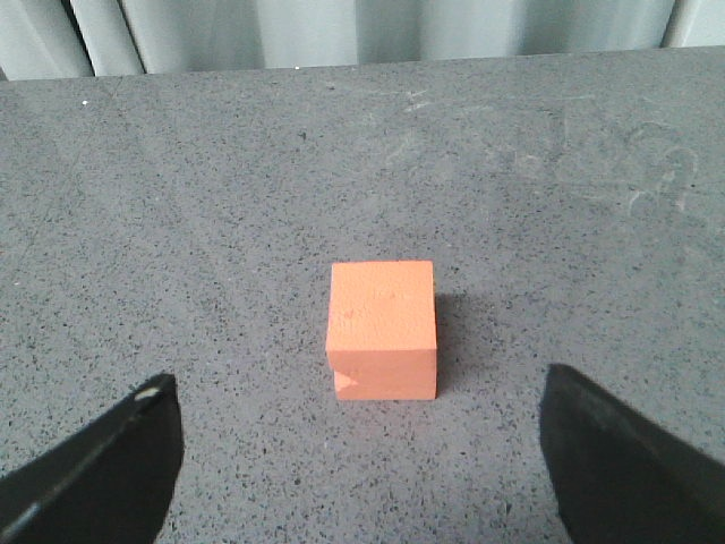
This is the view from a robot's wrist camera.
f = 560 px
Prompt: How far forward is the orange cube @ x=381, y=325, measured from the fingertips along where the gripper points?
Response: 16.9 centimeters

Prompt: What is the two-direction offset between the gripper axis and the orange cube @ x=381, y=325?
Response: right: 0.8 centimeters and down: 6.7 centimeters

